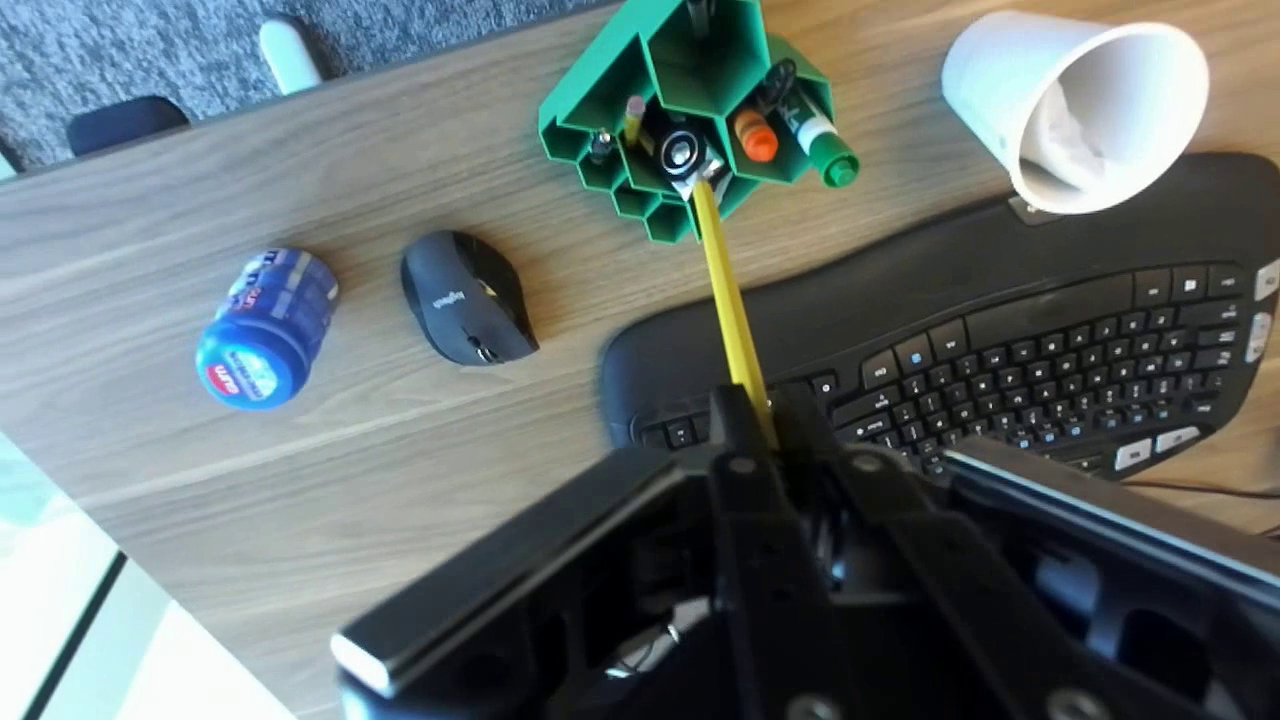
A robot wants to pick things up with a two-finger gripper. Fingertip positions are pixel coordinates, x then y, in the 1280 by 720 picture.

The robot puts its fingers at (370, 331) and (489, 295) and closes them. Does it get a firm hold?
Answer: No

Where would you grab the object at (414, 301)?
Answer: [[412, 324], [530, 276]]

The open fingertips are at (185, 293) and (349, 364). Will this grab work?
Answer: Yes

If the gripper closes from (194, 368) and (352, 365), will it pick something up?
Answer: Yes

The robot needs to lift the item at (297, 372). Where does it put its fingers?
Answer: [[193, 309], [332, 370]]

